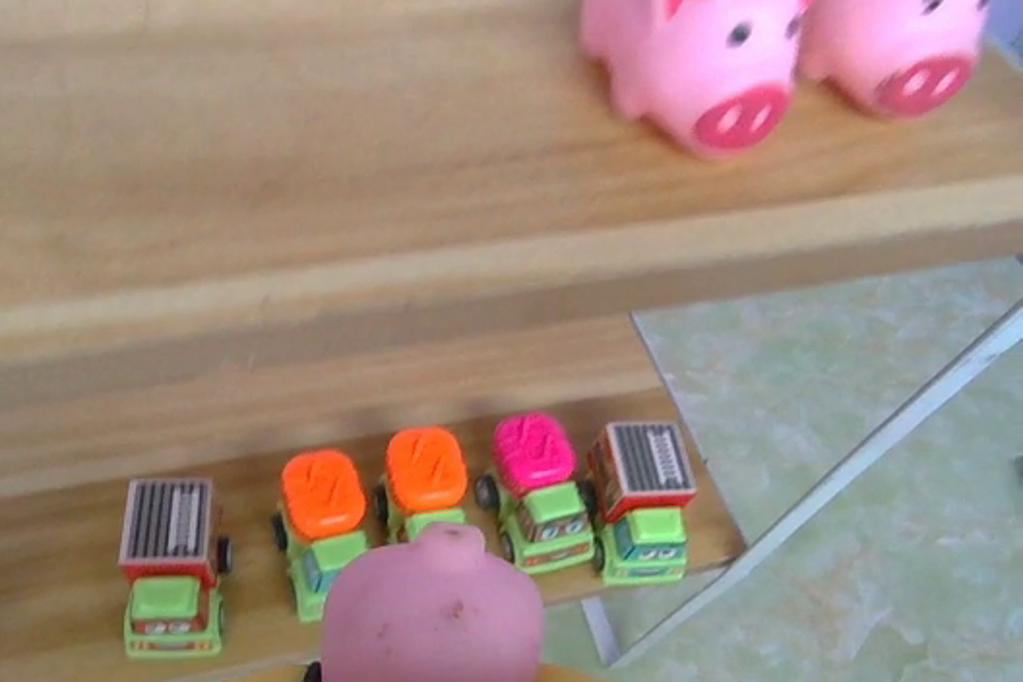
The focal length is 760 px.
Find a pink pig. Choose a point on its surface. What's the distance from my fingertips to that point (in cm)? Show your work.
Where the fingertips would meet: at (411, 654), depth ~ 9.5 cm
Pink pig: at (694, 30), depth ~ 12.5 cm
Ahead = object depth - fingertip depth = 12.5 - 9.5 = 3.0 cm
Right of the fingertips ~ 4.7 cm
Down from the fingertips ~ -9.4 cm
Total distance = sqrt(ahead**2 + right**2 + down**2) = sqrt(3.0**2 + 4.7**2 + (-9.4)**2) = 10.9 cm
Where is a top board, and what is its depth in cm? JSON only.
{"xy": [86, 173], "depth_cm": 12.3}
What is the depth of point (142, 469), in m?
0.286
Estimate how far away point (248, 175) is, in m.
0.125
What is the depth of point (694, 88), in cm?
12.7
